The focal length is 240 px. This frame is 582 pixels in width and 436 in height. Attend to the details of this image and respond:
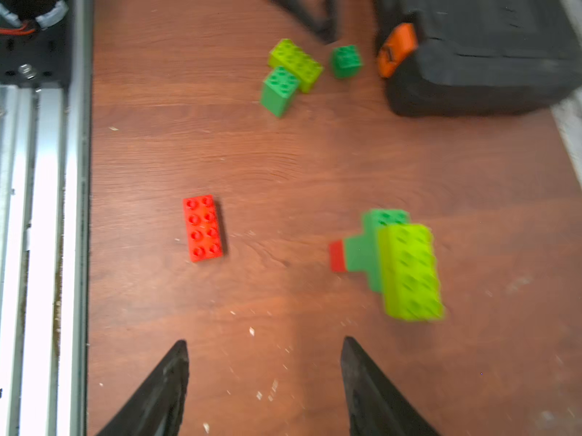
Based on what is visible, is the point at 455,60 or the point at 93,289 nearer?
the point at 93,289

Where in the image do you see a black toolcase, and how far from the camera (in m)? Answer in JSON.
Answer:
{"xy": [477, 56], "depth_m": 0.317}

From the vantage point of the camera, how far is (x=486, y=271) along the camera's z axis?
0.353 m

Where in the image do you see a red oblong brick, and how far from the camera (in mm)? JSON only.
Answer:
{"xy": [202, 226], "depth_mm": 245}

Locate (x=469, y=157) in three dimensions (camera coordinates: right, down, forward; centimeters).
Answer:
(25.7, -8.3, 38.3)

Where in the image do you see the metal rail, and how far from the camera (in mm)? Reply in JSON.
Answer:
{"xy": [5, 226], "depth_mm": 211}

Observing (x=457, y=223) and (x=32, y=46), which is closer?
(x=32, y=46)

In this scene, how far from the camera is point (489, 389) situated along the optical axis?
32.2 cm

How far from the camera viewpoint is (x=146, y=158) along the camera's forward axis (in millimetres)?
260

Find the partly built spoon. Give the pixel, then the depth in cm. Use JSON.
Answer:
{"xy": [394, 261], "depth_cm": 19.0}

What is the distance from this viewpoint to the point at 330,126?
13.01 inches

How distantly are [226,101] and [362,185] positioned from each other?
200 mm

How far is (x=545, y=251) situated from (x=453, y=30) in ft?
1.027

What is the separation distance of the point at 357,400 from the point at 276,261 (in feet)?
0.649

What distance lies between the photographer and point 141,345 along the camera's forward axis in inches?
8.97

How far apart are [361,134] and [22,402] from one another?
443 millimetres

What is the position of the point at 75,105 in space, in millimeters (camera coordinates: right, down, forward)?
(-241, -117, 248)

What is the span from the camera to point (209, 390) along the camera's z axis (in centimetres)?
23.8

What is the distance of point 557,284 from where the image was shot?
1.250 feet

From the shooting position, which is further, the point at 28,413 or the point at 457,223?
the point at 457,223

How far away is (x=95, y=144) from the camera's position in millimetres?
248
